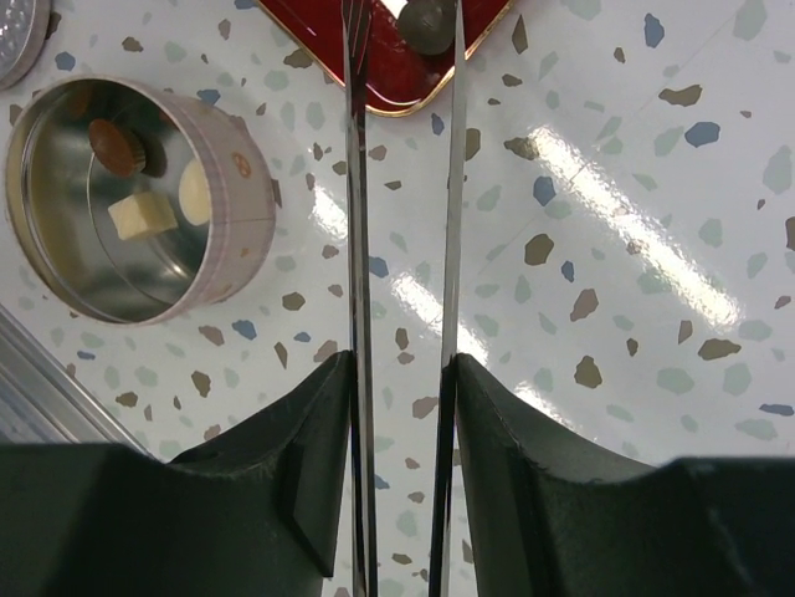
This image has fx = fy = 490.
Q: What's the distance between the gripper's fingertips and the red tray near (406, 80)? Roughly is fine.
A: 19 cm
